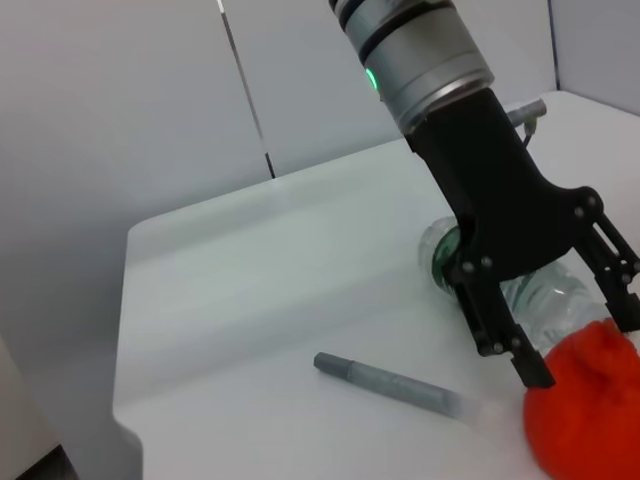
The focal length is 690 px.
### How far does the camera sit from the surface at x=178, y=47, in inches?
32.0

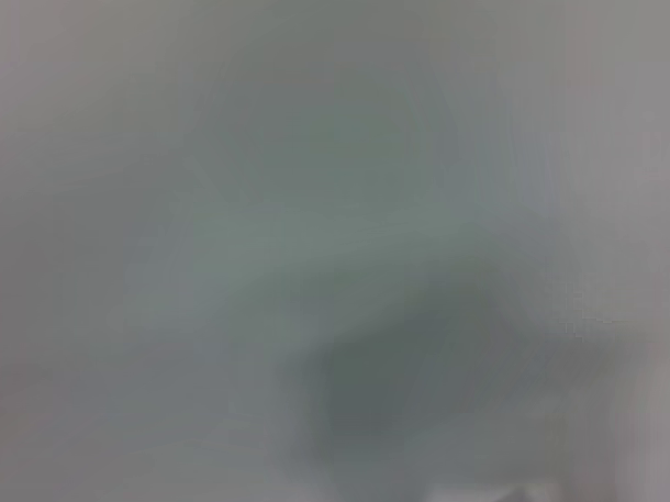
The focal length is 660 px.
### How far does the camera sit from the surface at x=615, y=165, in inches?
7.8

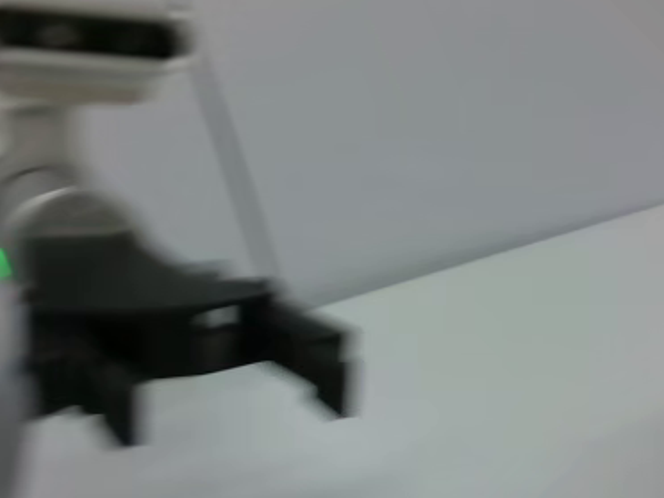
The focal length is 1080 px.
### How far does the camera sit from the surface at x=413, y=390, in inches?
26.4

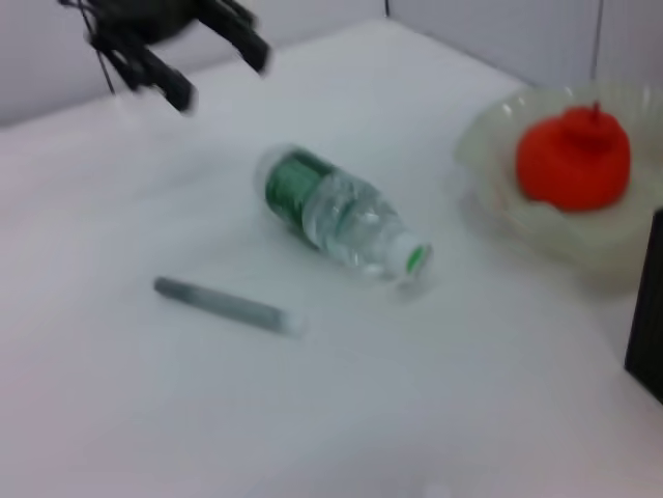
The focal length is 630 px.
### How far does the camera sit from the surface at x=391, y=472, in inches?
13.3

